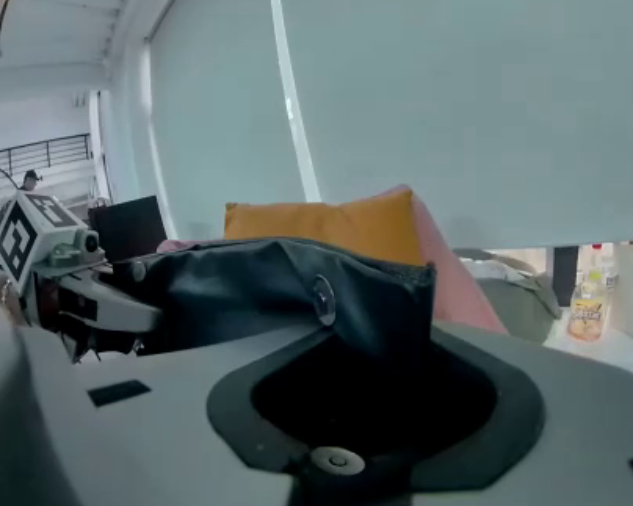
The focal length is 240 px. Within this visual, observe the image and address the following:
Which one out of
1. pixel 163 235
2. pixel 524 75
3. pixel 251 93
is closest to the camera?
pixel 524 75

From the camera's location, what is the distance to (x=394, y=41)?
1.522 ft

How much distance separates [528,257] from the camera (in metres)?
0.510

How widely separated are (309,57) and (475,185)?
27.03 inches

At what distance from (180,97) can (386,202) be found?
1.501 m

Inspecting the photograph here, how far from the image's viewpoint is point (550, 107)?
304 millimetres

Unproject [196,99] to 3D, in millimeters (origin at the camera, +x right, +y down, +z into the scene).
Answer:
(-701, -784, 1111)

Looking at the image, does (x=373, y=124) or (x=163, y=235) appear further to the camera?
(x=163, y=235)

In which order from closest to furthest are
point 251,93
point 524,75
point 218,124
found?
1. point 524,75
2. point 251,93
3. point 218,124

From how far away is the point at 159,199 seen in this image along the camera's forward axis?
177.5cm

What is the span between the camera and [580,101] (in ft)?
0.817

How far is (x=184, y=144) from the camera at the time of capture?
4.384ft

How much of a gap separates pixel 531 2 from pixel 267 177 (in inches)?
42.00

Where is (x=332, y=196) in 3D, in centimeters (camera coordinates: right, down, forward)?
(5.4, -19.6, 82.0)

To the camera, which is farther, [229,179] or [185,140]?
[185,140]

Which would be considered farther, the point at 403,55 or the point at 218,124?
the point at 218,124

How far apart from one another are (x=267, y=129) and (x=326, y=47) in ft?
1.282

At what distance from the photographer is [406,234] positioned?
0.390 metres

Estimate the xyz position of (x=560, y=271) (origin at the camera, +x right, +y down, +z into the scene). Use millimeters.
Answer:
(666, 95, 459)

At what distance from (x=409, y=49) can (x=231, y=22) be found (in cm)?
89.3

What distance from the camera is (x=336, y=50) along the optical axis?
22.77 inches

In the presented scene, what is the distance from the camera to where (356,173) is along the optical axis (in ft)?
2.362

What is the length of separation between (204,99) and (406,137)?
1.089 meters
